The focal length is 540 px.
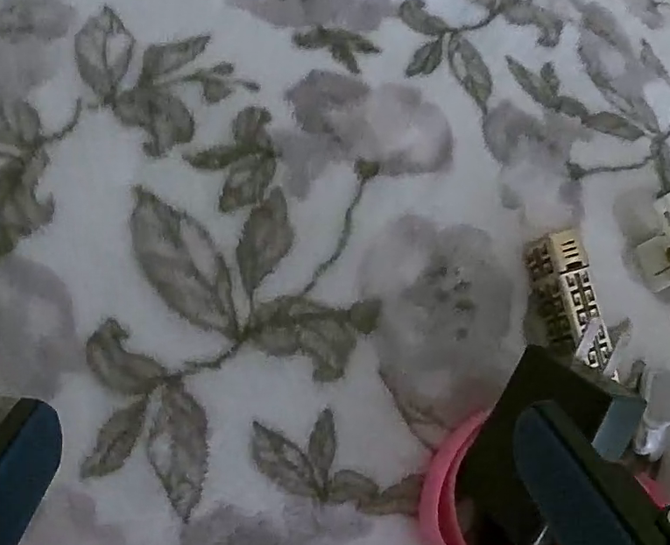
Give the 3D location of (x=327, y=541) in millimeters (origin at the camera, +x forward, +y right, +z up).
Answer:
(159, -1, -87)

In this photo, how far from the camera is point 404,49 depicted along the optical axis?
218mm

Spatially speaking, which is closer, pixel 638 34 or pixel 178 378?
pixel 178 378

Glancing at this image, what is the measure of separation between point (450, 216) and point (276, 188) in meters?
0.066

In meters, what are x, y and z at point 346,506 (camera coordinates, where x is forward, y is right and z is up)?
(0.163, 0.005, -0.076)

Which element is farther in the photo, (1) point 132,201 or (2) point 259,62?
(2) point 259,62

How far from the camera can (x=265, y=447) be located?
0.163 meters

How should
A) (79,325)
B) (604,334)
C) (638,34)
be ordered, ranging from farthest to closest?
(638,34) → (604,334) → (79,325)

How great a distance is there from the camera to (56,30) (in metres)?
0.184

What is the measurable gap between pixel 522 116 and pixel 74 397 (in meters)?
0.210

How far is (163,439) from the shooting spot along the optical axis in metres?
0.156

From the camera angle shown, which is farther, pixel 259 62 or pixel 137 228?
pixel 259 62

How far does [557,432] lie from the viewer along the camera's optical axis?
94 mm

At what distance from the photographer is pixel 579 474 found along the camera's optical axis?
8.3cm

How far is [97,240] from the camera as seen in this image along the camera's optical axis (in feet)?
0.551

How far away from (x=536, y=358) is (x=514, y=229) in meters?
0.070

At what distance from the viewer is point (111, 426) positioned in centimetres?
15.3

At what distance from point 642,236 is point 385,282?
0.431 feet

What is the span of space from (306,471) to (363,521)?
0.085ft

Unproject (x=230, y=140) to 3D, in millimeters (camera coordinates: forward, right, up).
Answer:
(188, -37, 48)

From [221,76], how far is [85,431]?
0.137 m

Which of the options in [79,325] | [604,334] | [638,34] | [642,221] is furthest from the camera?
[638,34]

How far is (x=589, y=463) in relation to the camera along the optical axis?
8.4cm
